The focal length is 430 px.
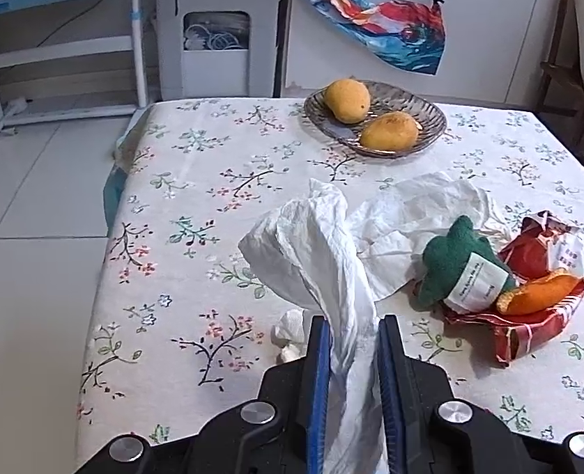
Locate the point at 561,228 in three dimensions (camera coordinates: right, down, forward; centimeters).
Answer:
(19.5, -0.5, 26.9)

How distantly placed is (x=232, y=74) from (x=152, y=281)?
1.087 metres

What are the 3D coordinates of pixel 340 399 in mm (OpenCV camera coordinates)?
(12, 44, 110)

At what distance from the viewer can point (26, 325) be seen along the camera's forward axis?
2.408 feet

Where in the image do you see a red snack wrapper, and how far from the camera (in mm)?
(531,326), 233 mm

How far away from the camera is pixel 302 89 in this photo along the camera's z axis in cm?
129.0

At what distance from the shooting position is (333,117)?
0.449 metres

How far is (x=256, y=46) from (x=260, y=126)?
0.874m

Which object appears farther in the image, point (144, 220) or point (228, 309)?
point (144, 220)

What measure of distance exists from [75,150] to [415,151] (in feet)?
3.622

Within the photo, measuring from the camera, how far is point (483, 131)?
0.467 m

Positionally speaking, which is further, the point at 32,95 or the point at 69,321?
the point at 32,95

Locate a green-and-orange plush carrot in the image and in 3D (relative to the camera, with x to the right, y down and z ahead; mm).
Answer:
[461,271], at (107, 22, 258)

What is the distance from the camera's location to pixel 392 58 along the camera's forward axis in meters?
1.168

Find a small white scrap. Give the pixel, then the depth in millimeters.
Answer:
(292, 329), 250 millimeters

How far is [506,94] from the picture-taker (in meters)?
1.348

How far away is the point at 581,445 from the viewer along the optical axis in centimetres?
5.8

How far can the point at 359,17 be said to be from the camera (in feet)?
3.557

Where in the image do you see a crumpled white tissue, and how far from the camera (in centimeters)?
(329,271), 12.8 centimeters

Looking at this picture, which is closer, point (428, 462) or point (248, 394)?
point (428, 462)

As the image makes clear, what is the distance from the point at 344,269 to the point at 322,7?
1139 millimetres

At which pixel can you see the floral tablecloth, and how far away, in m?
(184, 256), 0.302 m
